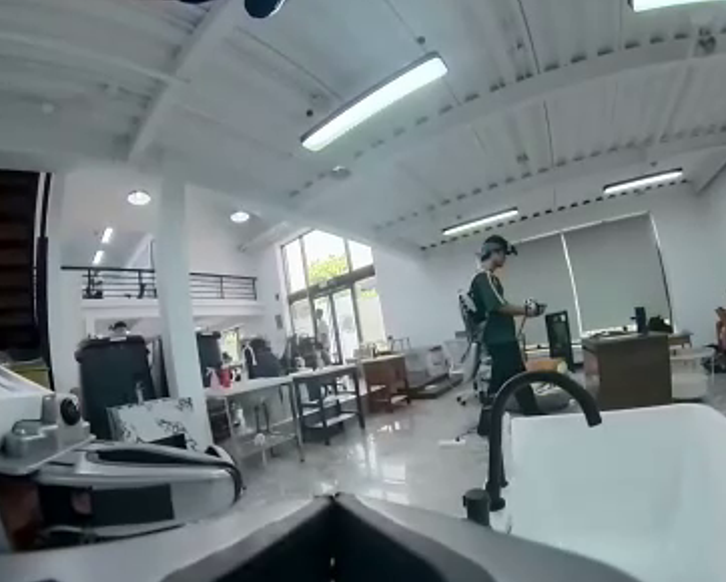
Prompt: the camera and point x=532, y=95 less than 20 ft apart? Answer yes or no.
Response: Yes

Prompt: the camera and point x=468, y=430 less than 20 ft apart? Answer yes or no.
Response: Yes

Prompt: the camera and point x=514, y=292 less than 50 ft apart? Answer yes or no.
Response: Yes

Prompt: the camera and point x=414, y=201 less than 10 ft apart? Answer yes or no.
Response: No

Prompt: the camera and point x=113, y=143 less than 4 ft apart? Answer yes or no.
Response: No

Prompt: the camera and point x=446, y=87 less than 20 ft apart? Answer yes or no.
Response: Yes

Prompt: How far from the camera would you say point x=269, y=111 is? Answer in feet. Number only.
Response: 8.1

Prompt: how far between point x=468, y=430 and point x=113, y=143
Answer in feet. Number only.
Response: 14.0

